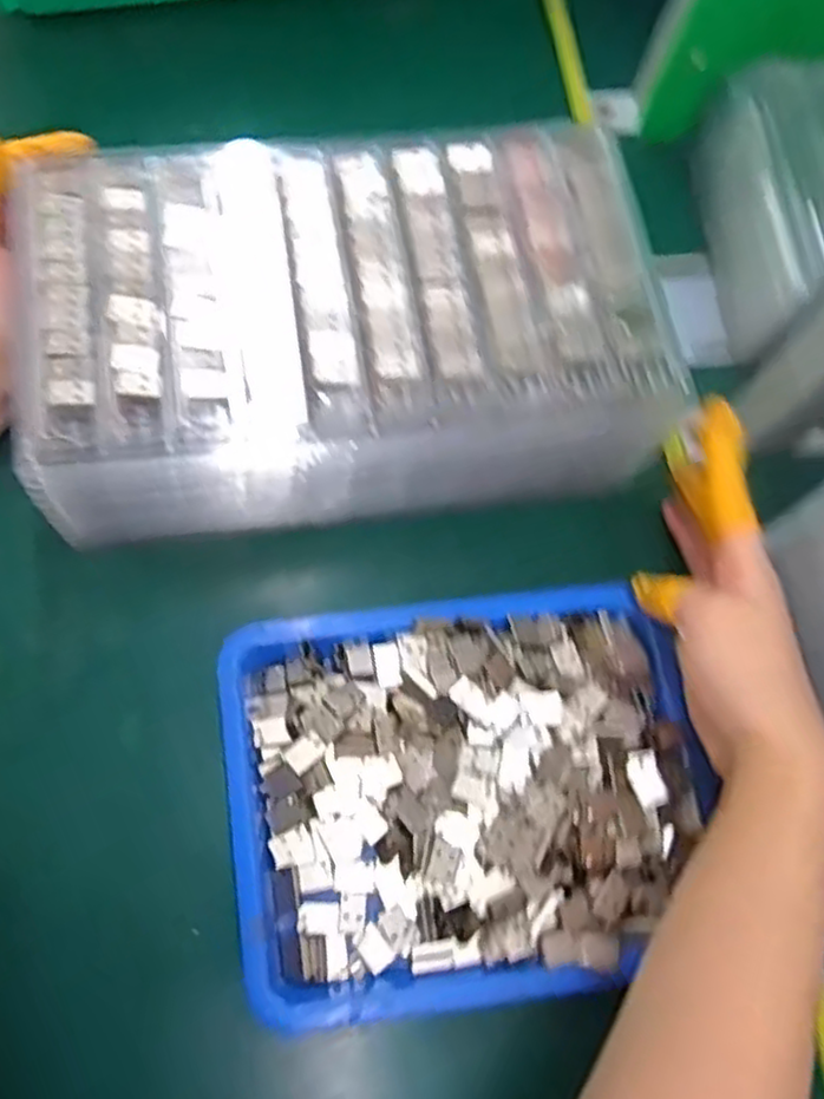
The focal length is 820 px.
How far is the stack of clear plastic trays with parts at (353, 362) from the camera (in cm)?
40.4
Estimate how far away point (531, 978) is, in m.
0.355
